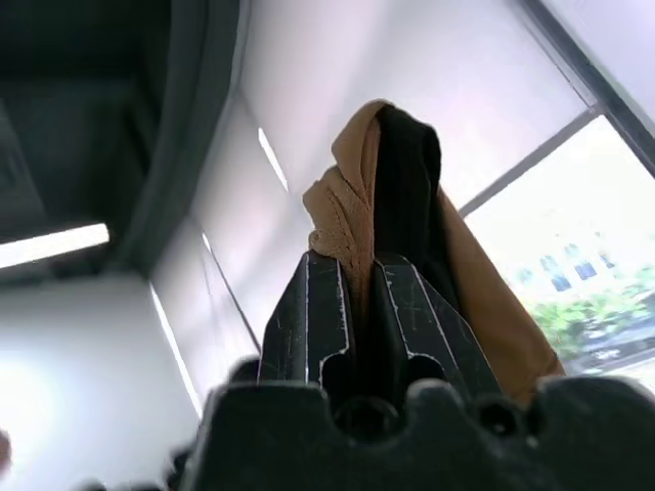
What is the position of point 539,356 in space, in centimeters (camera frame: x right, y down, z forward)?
(8.0, 4.1, 14.6)

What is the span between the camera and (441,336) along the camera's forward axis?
0.227ft

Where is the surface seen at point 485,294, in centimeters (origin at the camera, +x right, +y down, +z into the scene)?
(6.1, 1.8, 14.9)

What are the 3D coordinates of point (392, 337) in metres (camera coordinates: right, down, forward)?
(0.012, 0.016, 0.069)

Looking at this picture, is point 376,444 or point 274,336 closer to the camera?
point 376,444

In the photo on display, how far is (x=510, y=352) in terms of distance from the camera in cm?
14.6

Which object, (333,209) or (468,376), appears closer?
(468,376)

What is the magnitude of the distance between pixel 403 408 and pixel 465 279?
9.6 centimetres

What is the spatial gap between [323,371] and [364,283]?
0.021 metres

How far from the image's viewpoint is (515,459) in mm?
52

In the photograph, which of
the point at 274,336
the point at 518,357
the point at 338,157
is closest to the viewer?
the point at 274,336

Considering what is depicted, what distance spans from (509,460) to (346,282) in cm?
4.0

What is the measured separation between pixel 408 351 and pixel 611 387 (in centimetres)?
2.9

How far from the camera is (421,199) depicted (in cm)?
12.6

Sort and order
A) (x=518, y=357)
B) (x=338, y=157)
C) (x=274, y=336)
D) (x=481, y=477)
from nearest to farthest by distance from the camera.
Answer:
(x=481, y=477) < (x=274, y=336) < (x=338, y=157) < (x=518, y=357)

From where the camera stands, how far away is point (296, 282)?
7.9 centimetres

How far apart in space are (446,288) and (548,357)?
0.046 metres

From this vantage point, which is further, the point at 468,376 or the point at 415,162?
the point at 415,162

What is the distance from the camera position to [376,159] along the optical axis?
100 millimetres

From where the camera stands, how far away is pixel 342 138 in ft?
0.362

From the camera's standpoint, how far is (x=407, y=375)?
0.221 feet

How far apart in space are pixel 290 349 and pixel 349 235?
1.10 inches

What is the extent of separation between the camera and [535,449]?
5.3 centimetres
